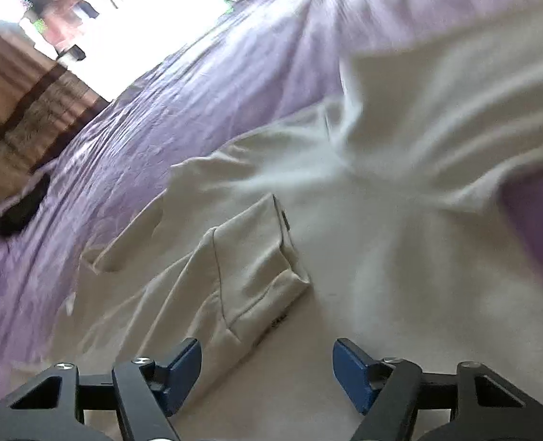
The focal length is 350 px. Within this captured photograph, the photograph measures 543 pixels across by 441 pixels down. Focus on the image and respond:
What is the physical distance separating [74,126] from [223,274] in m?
1.72

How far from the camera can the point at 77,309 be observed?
34.3 centimetres

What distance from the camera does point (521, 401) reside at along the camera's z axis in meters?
0.06

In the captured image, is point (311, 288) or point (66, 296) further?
point (66, 296)

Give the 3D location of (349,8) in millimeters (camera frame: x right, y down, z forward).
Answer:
(102, -285, 407)

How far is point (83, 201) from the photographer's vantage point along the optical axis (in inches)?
24.27

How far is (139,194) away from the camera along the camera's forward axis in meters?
0.42

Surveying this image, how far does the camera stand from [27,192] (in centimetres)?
111.4

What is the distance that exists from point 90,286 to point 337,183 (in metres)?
0.28

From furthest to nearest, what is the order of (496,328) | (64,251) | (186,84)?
(186,84) > (64,251) > (496,328)

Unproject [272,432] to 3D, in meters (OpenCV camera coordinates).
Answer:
(0.001, 0.092, 0.136)

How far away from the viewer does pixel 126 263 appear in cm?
32.5

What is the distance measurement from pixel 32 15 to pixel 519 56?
2.72 m

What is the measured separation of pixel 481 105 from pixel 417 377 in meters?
0.16

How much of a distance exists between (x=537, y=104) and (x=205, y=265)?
0.695 feet

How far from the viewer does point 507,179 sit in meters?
0.14

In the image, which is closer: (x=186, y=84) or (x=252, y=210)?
(x=252, y=210)

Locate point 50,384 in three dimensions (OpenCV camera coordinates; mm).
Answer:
(-57, 40, 71)

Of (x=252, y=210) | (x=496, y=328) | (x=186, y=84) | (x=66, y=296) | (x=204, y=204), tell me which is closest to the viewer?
(x=496, y=328)

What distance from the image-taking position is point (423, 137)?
0.18m

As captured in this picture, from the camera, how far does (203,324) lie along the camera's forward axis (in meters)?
0.18

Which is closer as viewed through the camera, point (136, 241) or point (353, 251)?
point (353, 251)

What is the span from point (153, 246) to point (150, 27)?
2565 mm
